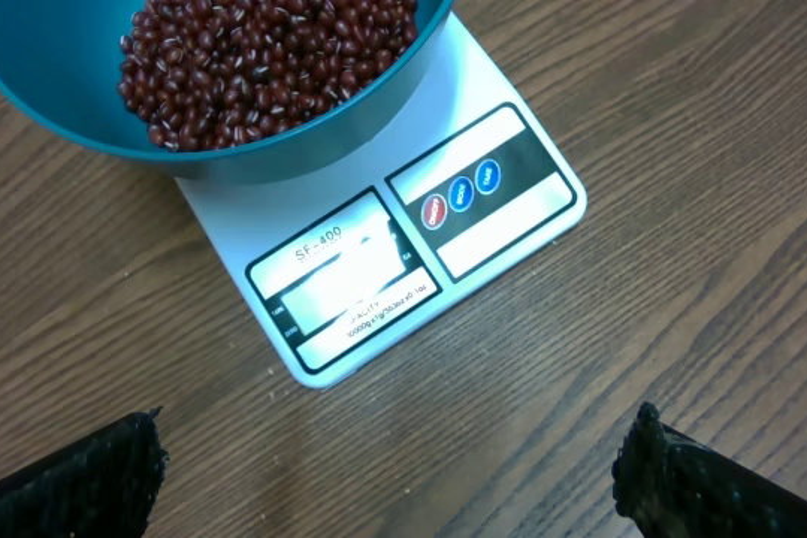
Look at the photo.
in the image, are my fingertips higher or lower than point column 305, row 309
lower

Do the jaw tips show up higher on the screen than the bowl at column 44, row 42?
no

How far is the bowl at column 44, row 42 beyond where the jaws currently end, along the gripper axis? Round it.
12 centimeters

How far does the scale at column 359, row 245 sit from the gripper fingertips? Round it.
13 centimeters

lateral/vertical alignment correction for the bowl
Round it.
13 centimeters left; 7 centimeters up

